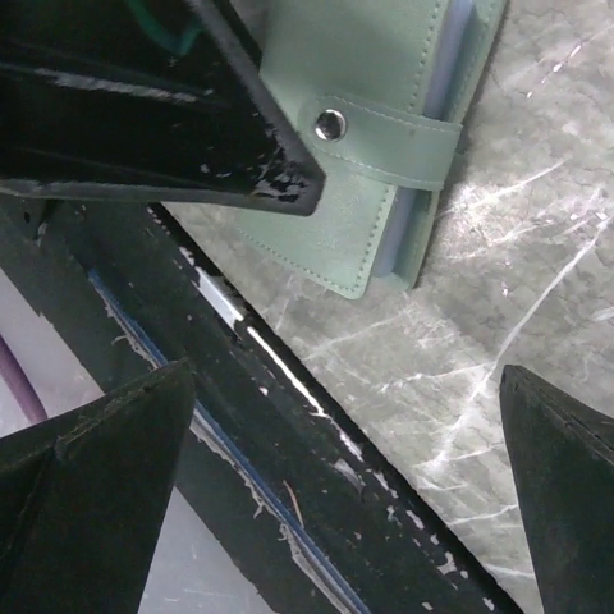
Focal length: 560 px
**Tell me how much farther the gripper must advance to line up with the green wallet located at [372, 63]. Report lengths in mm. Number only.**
94

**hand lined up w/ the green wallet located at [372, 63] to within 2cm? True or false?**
False

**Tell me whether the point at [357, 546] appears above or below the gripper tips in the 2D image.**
Below

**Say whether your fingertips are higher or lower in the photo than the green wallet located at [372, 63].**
Lower

